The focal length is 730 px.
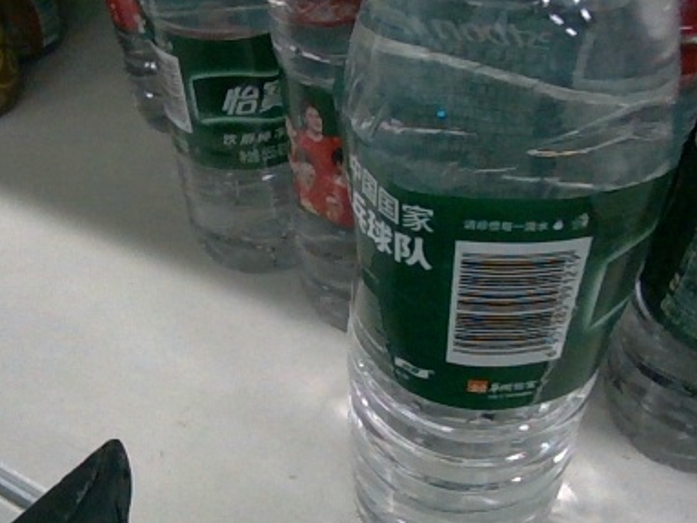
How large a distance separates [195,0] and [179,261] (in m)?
0.129

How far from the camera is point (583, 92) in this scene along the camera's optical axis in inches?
4.21

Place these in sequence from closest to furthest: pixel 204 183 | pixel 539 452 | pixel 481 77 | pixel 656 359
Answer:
pixel 481 77 < pixel 539 452 < pixel 656 359 < pixel 204 183

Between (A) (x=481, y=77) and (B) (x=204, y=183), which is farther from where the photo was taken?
(B) (x=204, y=183)

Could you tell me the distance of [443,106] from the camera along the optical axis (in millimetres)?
111

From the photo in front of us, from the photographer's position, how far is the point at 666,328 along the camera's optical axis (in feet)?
0.700

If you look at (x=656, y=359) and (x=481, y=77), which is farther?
(x=656, y=359)

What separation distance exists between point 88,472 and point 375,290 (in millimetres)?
64

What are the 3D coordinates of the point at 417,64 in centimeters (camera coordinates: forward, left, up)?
(11.2, -1.1, 3.0)

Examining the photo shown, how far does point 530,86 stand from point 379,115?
0.080ft

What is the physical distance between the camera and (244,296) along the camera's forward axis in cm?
31.5

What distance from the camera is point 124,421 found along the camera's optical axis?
0.271 metres

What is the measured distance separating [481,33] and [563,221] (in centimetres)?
3.1

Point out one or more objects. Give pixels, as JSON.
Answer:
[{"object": "water", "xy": [501, 208]}]

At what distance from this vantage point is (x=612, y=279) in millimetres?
127

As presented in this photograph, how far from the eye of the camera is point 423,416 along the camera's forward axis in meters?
0.153

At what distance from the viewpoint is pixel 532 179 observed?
0.360 ft

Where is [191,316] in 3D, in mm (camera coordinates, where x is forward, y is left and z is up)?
(308, 66, -24)
